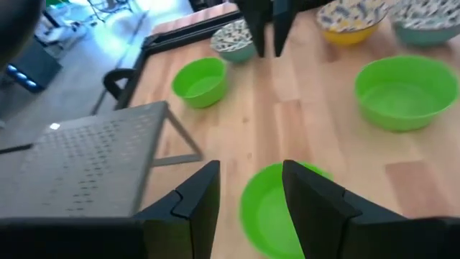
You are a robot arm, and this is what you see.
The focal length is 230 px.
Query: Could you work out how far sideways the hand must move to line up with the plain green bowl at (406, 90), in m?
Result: It's 0.261 metres right.
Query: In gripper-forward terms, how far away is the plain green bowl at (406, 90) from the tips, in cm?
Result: Roughly 26.3 centimetres.
